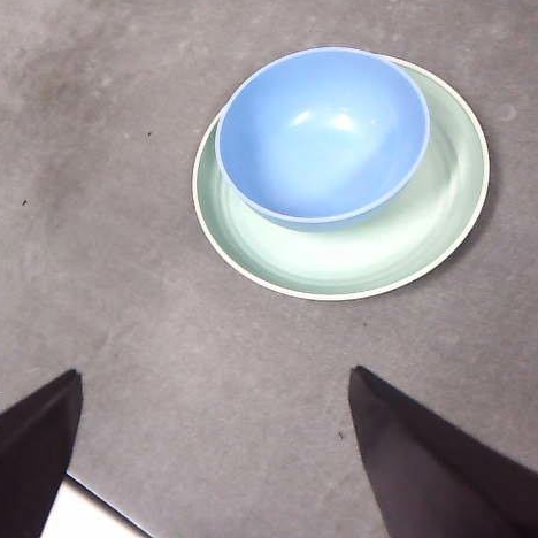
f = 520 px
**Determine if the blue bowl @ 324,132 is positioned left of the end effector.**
No.

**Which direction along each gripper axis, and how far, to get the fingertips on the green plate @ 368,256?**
0.105 m right; 0.055 m down; 0.229 m forward.

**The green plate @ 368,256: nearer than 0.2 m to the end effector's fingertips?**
No.

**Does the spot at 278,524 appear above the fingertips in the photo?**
No.

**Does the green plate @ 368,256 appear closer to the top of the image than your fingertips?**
Yes.

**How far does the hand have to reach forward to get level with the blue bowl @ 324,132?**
0.312 m.

